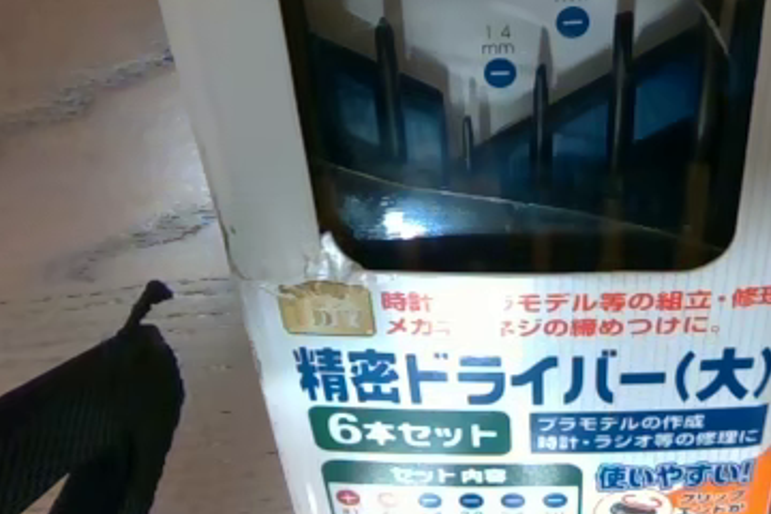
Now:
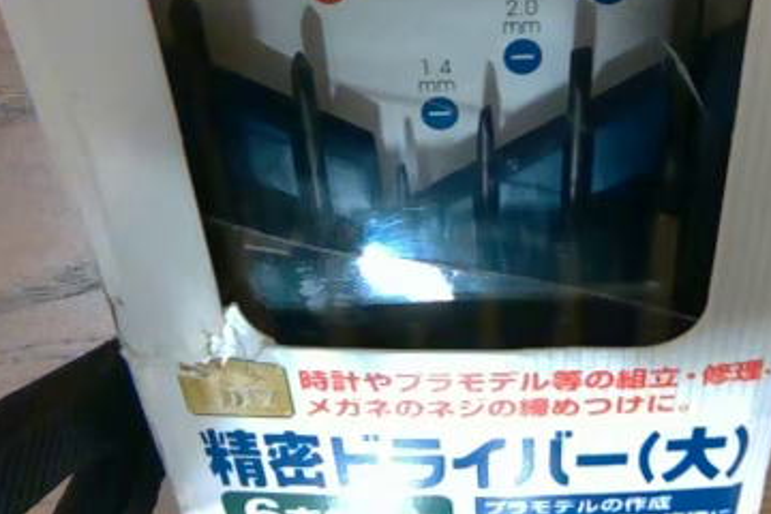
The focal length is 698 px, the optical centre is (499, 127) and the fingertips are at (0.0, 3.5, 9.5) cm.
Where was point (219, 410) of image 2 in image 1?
[311, 329]
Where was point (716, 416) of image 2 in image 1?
[744, 337]
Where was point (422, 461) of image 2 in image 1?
[485, 378]
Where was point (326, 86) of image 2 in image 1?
[403, 50]
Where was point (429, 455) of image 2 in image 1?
[491, 372]
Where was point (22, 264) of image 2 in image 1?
[129, 212]
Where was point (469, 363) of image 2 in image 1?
[528, 285]
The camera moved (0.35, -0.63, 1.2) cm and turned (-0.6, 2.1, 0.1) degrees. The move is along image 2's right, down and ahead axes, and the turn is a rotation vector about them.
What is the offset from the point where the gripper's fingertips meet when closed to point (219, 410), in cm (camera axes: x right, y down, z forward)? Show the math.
In image 1: (311, 329)
Lens distortion: small
With the camera's turn undone = (311, 329) rotated by (0.6, -2.1, -0.1) degrees = (284, 324)
Parallax in y = 324 − 410 = -86 px
Pixels from centre = 324 − 127 = 197 px
Depth = (focal length × move down − pixels from centre × move ahead) / parallax = (698 × (-0.63) − 197 × 1.2) / (-86) = (-439.74 − 236.4) / (-86) = -676.14 / (-86) = 7.9 cm
Right of the camera = (x − centre x) × depth / focal length = (219 − 499) × 7.9 / 698 = -3.2 cm
Down from the camera = (y − centre y) × depth / focal length = (410 − 127) × 7.9 / 698 = 3.2 cm
Offset = (right, down, depth) − fingertips = (-3.2, 3.2, 7.9) − (0.0, 3.5, 9.5) = (-3.2, -0.3, -1.6) cm
If I closed now, would that point be between the fingertips? maybe
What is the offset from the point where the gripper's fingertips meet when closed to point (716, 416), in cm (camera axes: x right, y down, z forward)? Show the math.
In image 1: (744, 337)
Lens distortion: small
With the camera's turn undone = (744, 337) rotated by (0.6, -2.1, -0.1) degrees = (715, 326)
Parallax in y = 326 − 416 = -90 px
Pixels from centre = 326 − 127 = 199 px
Depth = (focal length × move down − pixels from centre × move ahead) / parallax = (698 × (-0.63) − 199 × 1.2) / (-90) = (-439.74 − 238.8) / (-90) = -678.54 / (-90) = 7.5 cm
Right of the camera = (x − centre x) × depth / focal length = (716 − 499) × 7.5 / 698 = 2.3 cm
Down from the camera = (y − centre y) × depth / focal length = (416 − 127) × 7.5 / 698 = 3.1 cm
Offset = (right, down, depth) − fingertips = (2.3, 3.1, 7.5) − (0.0, 3.5, 9.5) = (2.3, -0.4, -2.0) cm
If I closed now, would that point be between the fingertips? maybe
